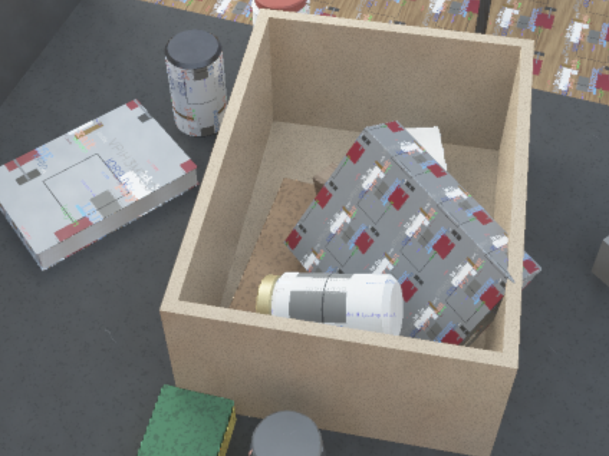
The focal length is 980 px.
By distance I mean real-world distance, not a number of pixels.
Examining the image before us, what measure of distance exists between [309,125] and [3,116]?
0.382 metres

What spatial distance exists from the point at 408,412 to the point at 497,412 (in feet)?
0.263

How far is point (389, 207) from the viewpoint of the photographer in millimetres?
915

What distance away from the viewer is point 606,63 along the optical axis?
97.44 inches

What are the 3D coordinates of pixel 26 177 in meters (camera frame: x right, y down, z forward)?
(-0.317, -0.058, 1.109)

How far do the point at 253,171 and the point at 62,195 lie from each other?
21.6cm

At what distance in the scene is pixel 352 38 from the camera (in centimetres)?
106.7

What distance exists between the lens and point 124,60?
4.163 feet

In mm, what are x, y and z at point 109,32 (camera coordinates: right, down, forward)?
(-263, -265, 1303)

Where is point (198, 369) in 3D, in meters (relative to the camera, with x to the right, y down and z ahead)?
(-0.097, 0.129, 0.908)

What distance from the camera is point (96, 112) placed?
1.212 m

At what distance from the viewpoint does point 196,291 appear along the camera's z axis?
2.985 ft

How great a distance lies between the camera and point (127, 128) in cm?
115.4

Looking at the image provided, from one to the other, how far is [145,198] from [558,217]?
18.29 inches

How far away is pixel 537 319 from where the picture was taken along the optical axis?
102.9cm

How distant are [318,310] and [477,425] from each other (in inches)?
6.92

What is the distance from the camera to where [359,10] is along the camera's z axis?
260.6 centimetres

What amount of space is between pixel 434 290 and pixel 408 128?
27.9cm
